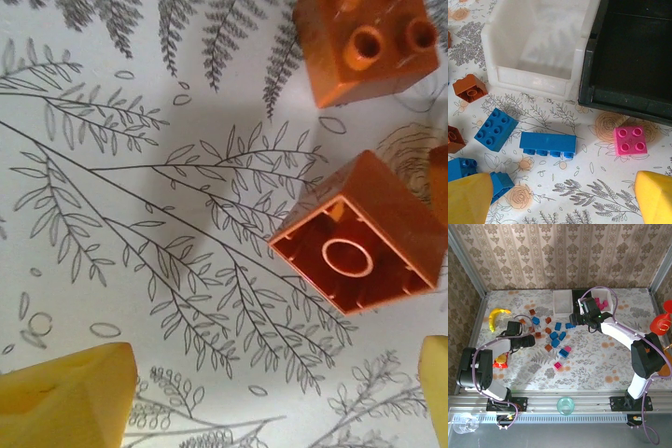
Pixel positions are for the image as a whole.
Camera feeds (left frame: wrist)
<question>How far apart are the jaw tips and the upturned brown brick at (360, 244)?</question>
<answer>3.6 cm.</answer>
